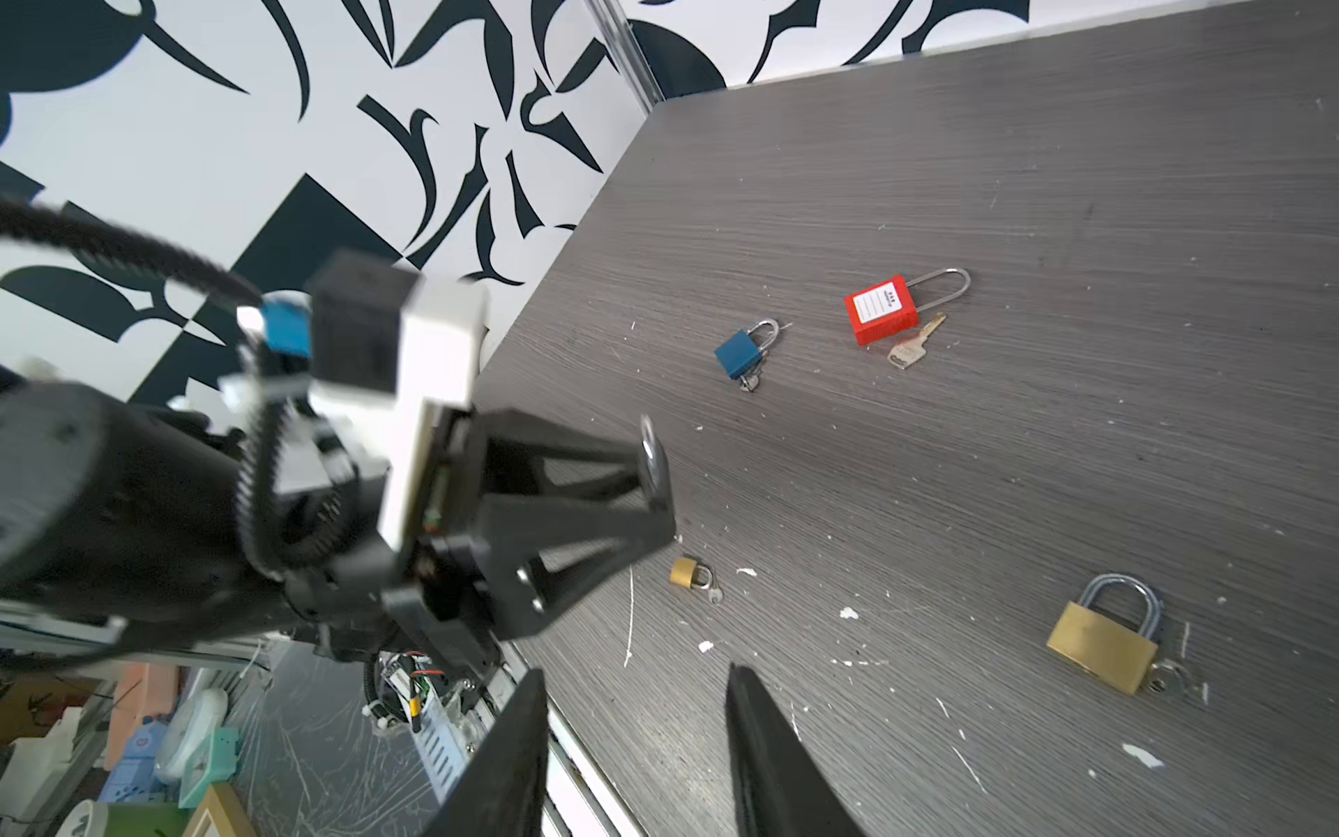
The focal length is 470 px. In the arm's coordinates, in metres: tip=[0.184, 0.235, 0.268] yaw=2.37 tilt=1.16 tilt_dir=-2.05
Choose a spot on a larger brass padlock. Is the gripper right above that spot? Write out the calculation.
Larger brass padlock: at (1104, 642)
Spot straight below the gripper: (881, 739)
Gap right in the image: about 0.117 m
Gap up in the image: about 0.036 m
Image right, in the arm's axes = (cos(yaw), sin(yaw)) = (cos(2.37), sin(2.37)) = (-0.717, 0.697)
Image up, in the arm's axes = (-sin(yaw), cos(yaw)) = (-0.697, -0.717)
Move = gap right * image right + gap up * image up = 0.117 * (-0.717, 0.697) + 0.036 * (-0.697, -0.717) = (-0.109, 0.056) m
New position = tip + move = (0.184, 0.235) + (-0.109, 0.056) = (0.075, 0.291) m
Length of the move = sqrt((-0.109)^2 + 0.056^2) = 0.123 m
Lined up (within 0.02 m)? 0.123 >= 0.02, so no
